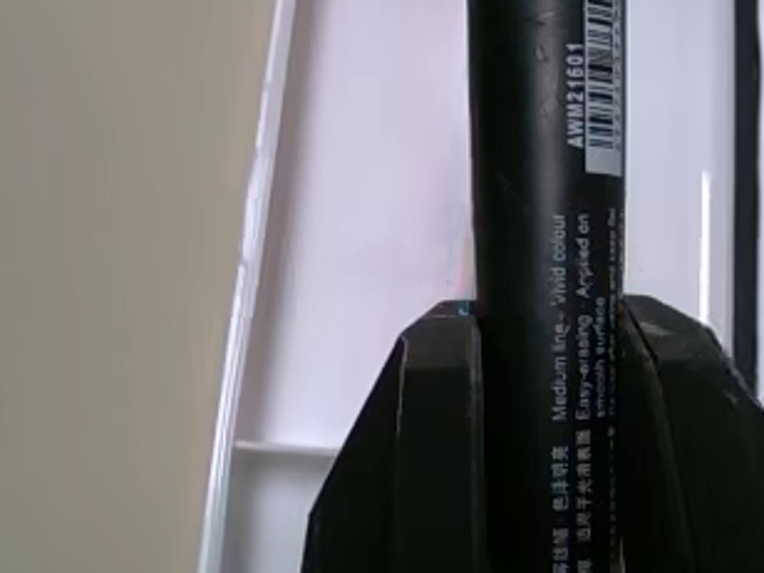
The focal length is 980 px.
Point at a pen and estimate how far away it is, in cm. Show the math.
Position in the image: (551, 177)
Edges: (477, 289), (621, 286)
Size in the image = sqrt((621 - 477)^2 + (289 - 286)^2) = 144 px
Actual size ≈ 1.6 cm
Distance = focal length * actual size / size in the image = 980 * 1.6 / 144 = 10.9 cm
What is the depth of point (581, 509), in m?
0.11
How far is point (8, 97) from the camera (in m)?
0.16
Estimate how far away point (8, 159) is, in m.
0.16
